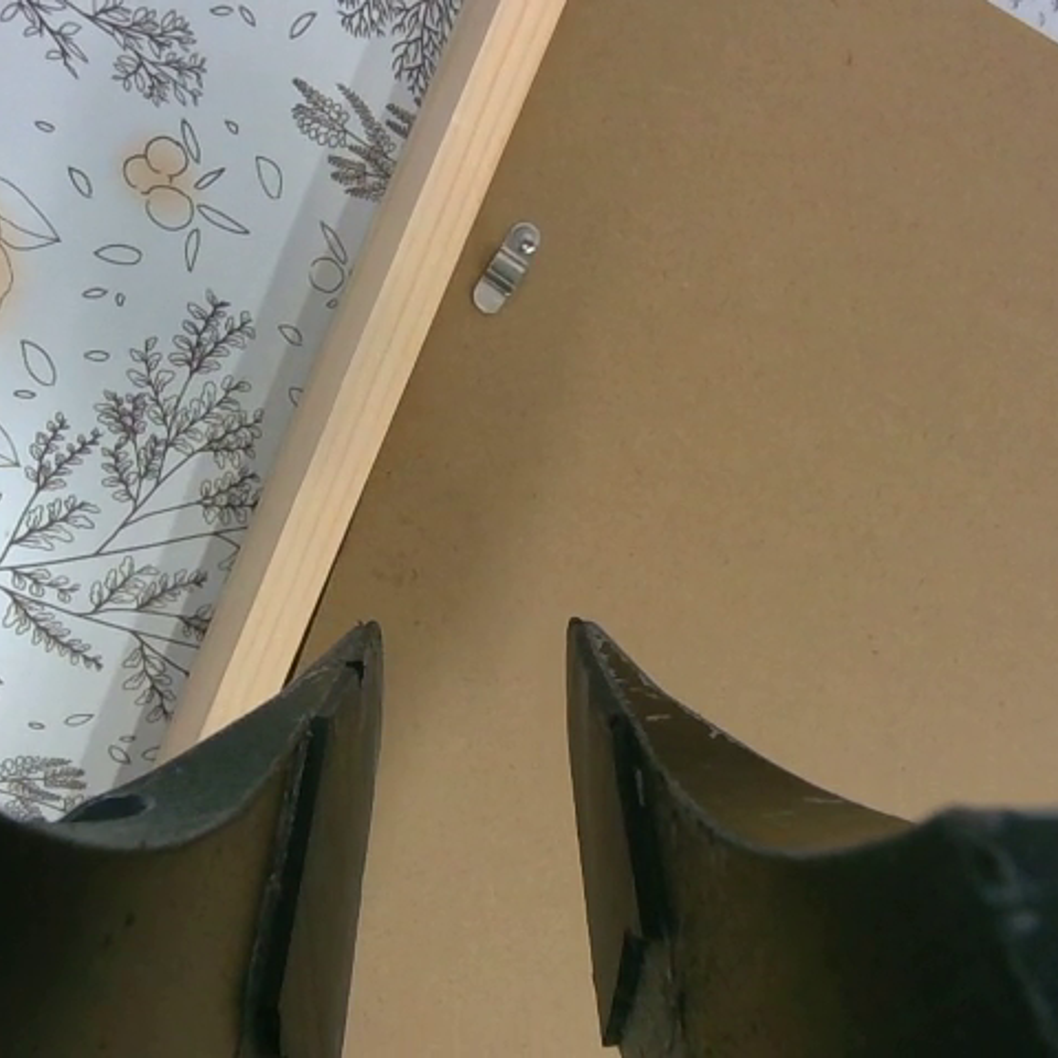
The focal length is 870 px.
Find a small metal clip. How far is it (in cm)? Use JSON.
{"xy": [505, 270], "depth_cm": 20.7}
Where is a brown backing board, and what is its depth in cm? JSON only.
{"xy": [810, 417], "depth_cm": 25.4}
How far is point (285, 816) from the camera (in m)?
0.076
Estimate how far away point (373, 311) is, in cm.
18.4
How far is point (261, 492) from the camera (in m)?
0.207
